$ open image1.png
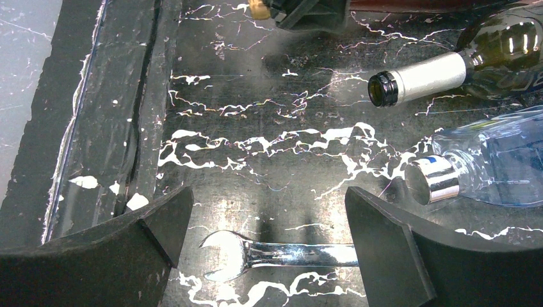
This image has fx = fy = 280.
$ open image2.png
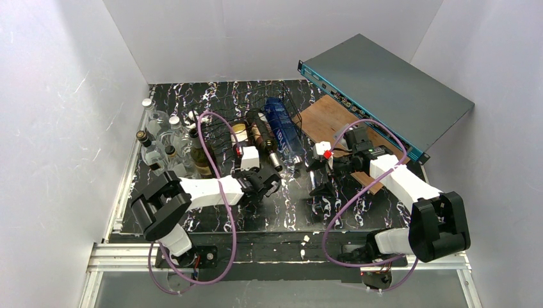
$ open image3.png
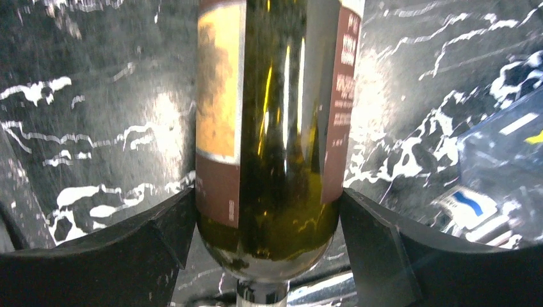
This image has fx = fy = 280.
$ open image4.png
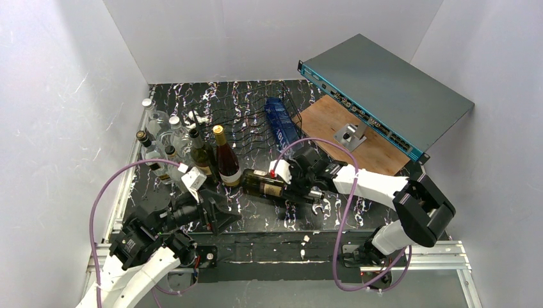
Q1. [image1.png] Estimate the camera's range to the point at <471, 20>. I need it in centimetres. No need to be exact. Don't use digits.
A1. thirty centimetres

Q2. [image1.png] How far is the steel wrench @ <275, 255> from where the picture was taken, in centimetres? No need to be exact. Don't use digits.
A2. twenty-five centimetres

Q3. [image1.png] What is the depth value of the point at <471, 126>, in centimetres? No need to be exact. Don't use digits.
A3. twenty centimetres

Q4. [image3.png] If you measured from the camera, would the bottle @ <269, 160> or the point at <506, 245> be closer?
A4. the bottle @ <269, 160>

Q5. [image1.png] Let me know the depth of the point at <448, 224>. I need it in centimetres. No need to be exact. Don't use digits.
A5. twenty-four centimetres

